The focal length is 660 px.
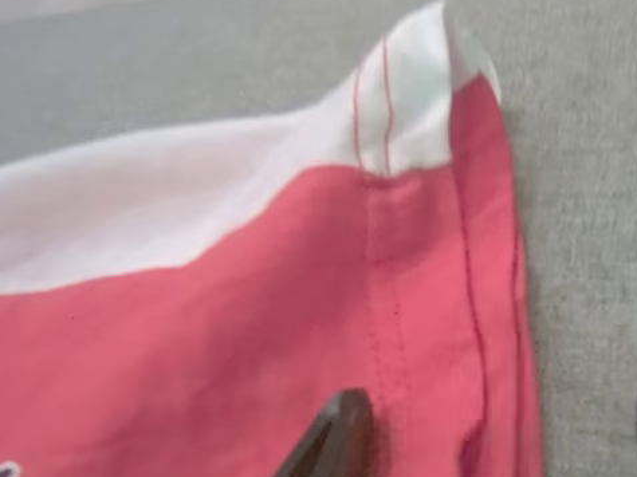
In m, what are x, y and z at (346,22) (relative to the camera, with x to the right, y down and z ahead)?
(0.009, -0.057, 0.192)

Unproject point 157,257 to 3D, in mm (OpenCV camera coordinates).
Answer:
(-31, 5, 144)

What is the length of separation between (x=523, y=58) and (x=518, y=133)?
25 mm

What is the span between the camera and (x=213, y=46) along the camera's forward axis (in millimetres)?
209

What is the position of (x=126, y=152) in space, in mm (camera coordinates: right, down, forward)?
(-40, -18, 163)

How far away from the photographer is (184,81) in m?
0.201

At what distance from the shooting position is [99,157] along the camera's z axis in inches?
6.46

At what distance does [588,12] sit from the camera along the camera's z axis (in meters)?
0.149

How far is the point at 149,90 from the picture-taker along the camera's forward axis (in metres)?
0.205

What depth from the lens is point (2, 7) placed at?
135.4 cm

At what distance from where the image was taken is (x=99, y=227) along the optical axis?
15.9 centimetres

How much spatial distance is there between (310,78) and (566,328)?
0.342 feet

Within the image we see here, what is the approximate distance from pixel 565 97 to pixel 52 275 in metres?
0.109

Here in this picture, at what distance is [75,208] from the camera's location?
162 mm

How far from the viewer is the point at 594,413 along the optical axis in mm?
89

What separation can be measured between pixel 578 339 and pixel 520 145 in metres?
0.045
